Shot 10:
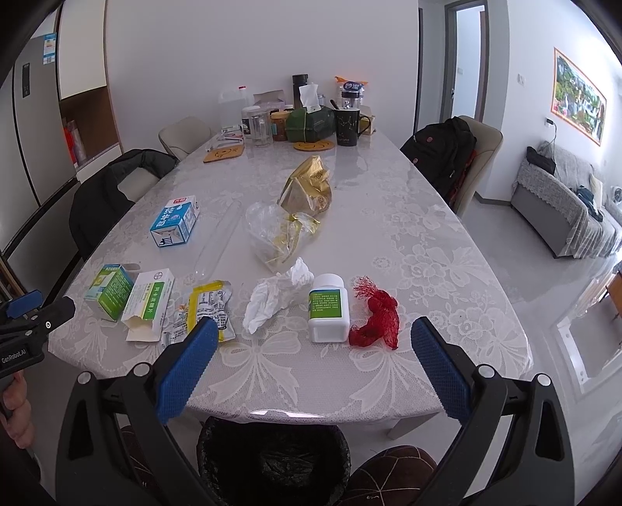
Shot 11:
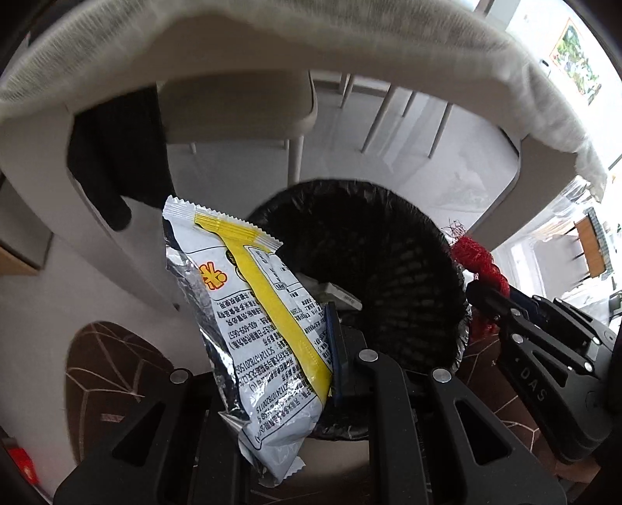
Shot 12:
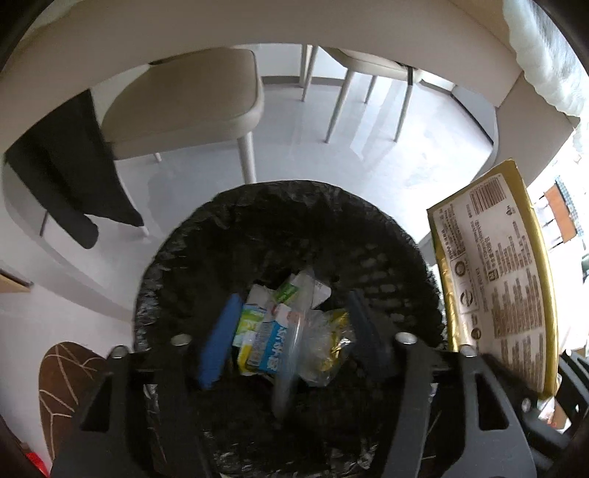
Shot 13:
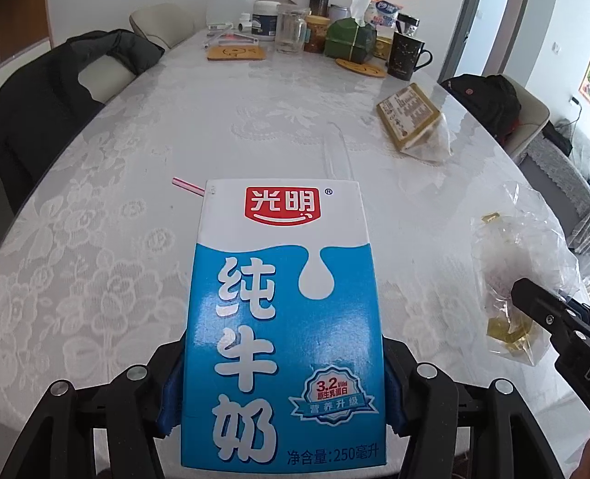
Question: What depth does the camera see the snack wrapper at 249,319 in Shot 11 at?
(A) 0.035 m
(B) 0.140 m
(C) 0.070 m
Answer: (C)

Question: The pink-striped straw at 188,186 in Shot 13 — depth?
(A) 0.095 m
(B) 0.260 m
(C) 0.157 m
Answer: (B)

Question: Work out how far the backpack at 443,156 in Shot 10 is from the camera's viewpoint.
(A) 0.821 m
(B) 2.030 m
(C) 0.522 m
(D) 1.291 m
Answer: (A)

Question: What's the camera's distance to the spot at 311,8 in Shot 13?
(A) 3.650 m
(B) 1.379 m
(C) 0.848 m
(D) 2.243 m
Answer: (C)

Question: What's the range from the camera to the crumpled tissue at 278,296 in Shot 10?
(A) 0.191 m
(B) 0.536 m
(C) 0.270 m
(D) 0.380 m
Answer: (C)

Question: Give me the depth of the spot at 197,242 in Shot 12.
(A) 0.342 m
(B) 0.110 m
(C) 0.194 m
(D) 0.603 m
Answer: (C)

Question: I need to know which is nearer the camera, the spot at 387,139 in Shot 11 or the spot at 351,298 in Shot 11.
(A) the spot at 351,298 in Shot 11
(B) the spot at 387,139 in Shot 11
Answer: (A)

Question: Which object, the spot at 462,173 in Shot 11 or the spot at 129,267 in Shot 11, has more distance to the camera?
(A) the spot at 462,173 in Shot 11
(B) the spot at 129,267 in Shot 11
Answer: (A)

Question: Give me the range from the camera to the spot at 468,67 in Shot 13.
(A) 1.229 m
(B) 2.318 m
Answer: (B)

